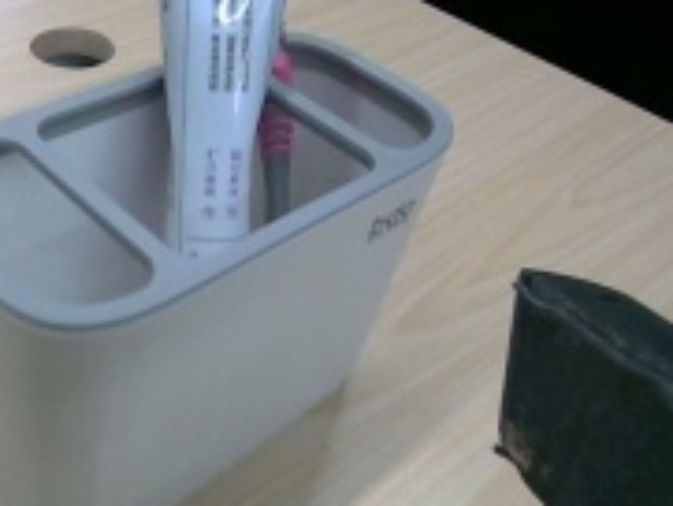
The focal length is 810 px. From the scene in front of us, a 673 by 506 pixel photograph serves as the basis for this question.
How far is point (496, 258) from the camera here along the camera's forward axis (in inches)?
15.55

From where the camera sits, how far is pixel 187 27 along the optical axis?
0.217 m

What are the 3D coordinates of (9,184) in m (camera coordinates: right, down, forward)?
(-0.086, -0.018, 0.203)

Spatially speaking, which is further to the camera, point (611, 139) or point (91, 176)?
point (611, 139)

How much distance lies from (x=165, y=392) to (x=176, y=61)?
9.1cm

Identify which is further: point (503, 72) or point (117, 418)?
point (503, 72)

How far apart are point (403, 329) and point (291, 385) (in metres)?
0.094

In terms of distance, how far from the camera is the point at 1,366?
0.571 ft

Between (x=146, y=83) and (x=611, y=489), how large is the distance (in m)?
0.183

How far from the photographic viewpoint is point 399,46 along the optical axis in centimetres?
53.8

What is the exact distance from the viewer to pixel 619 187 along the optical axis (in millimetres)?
463

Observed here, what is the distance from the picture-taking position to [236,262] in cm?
18.2

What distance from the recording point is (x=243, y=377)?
0.224 m

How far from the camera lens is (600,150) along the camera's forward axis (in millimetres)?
488

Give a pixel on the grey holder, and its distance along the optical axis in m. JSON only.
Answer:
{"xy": [176, 359], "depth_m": 0.186}

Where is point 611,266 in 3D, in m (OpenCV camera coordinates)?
(0.126, 0.006, 0.410)

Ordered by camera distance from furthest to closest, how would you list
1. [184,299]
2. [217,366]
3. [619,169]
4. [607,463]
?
[619,169] → [217,366] → [184,299] → [607,463]
